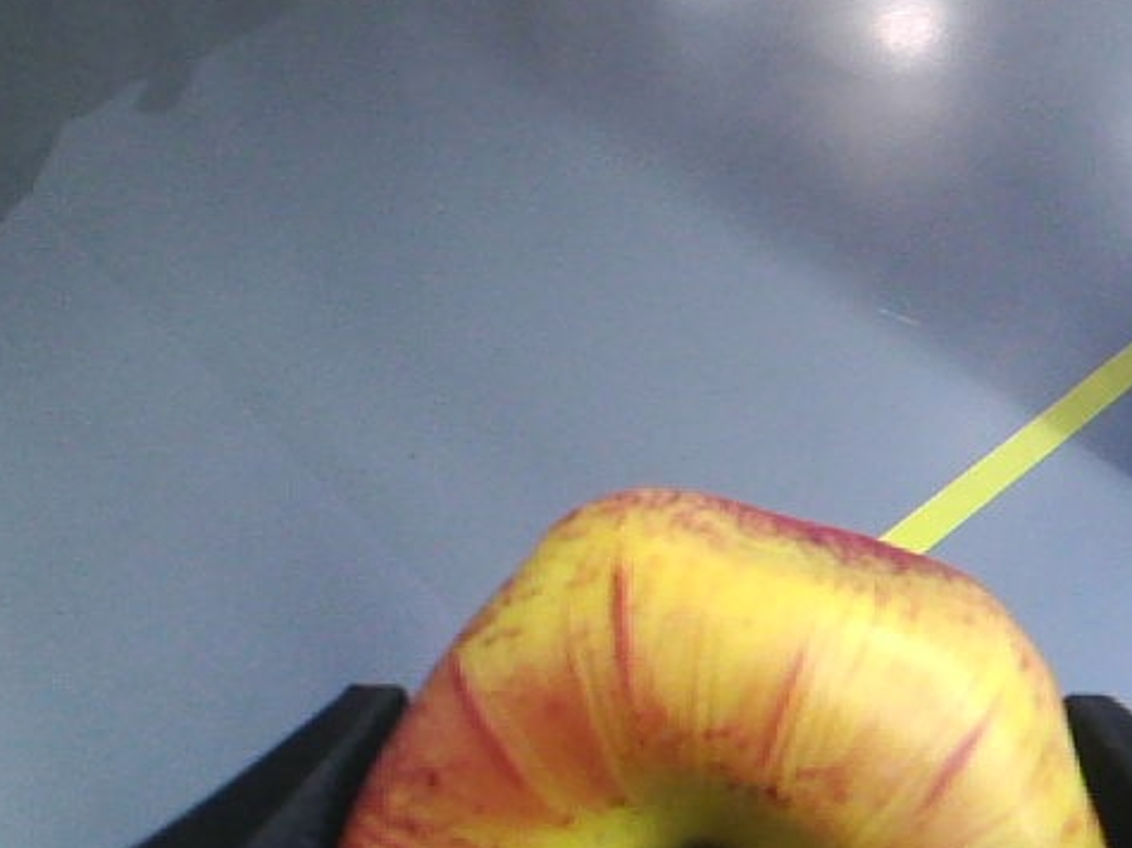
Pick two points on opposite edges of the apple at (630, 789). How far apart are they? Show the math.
Actual size ≈ 6.2 cm
Opposite edges: (361, 789), (1083, 789)
Size in the image = 1083 - 361 = 722 px
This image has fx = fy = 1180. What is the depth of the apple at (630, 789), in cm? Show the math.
Distance = focal length × actual size / size in the image = 1180 × 6.2 / 722 = 10.1 cm
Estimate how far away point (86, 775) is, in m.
1.253
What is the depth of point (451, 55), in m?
2.330
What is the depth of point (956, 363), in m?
1.729
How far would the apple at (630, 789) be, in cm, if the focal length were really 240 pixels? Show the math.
Distance = focal length × actual size / size in the image = 240 × 6.2 / 722 = 2.1 cm
